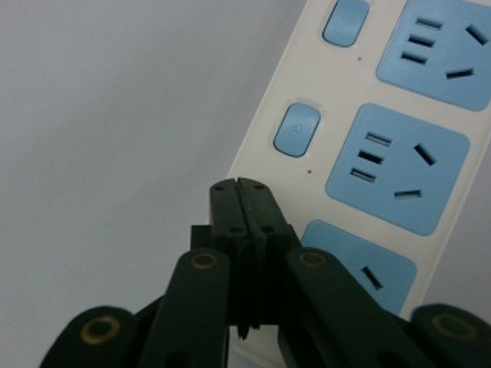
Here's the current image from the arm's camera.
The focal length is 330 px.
the blue switch button at 342,29 to the power strip at 373,123 straight line (inches):
1.4
the small blue push button at 301,118 length (inches):
0.7
width of the small blue push button at 301,118 in scene (inches):
0.5
the blue switch button at 342,29 observed depth (inches):
4.5
